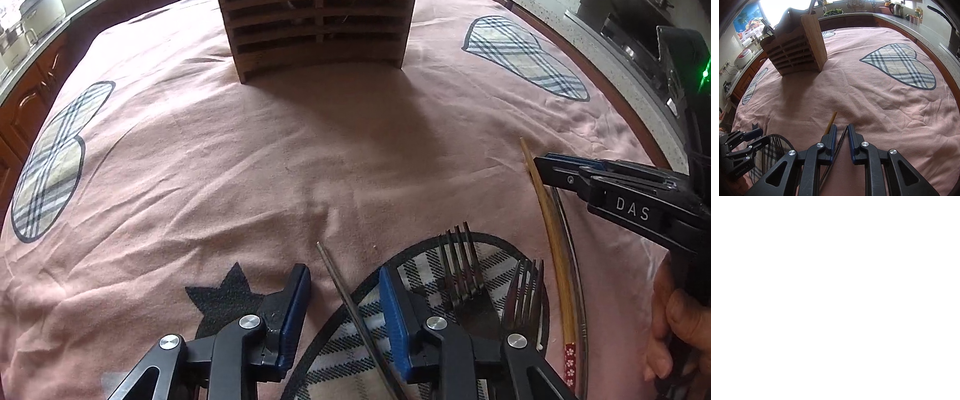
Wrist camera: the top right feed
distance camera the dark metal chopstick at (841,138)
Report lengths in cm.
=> Approximately 11.7 centimetres.
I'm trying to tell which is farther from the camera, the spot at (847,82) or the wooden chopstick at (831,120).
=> That would be the spot at (847,82).
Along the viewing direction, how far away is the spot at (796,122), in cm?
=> About 14.2 centimetres.
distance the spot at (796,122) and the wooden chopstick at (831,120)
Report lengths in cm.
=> I'd say 6.4 centimetres.
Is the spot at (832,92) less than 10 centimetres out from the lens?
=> No
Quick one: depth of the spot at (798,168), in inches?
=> That's 2.1 inches.
